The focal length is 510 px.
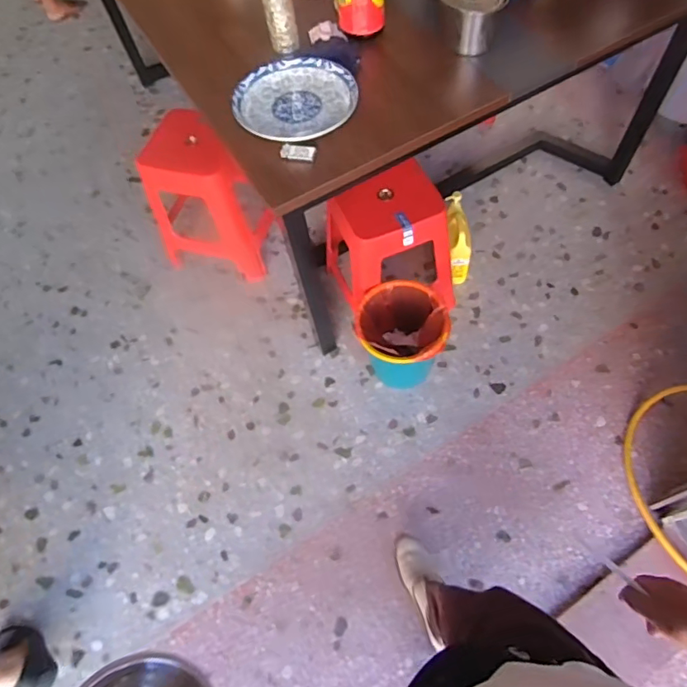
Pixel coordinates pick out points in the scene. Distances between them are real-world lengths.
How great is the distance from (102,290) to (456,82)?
4.587 feet

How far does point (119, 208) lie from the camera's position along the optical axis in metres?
2.044

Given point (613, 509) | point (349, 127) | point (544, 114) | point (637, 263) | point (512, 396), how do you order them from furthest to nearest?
point (544, 114), point (637, 263), point (512, 396), point (613, 509), point (349, 127)

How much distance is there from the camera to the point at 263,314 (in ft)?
5.711

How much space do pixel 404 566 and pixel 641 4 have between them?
1.640m

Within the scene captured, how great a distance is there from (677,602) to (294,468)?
1084 millimetres

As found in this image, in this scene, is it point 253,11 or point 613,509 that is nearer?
point 613,509

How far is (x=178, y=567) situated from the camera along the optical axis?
55.94 inches

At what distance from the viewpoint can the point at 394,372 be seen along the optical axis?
62.72 inches

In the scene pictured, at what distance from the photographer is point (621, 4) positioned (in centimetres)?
131.7

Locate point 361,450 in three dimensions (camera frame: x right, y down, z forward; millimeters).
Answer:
(56, 312, 1506)

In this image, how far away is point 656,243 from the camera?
1.748 metres

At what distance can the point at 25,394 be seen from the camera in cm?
168.4

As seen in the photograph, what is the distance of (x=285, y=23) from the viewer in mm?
1149

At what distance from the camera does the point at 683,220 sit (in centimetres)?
178.9

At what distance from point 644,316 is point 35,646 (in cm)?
194.0

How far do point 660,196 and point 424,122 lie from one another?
4.037 ft

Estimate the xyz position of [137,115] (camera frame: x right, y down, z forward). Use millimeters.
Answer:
(-900, -1008, 2269)

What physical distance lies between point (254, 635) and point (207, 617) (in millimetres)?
131

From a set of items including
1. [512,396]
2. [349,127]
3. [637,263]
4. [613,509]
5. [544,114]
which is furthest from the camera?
[544,114]

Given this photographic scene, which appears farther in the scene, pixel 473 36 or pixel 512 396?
pixel 512 396

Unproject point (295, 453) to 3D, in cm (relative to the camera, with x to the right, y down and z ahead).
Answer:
(-13.8, 32.5, 153.3)

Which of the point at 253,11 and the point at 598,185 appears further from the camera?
the point at 598,185
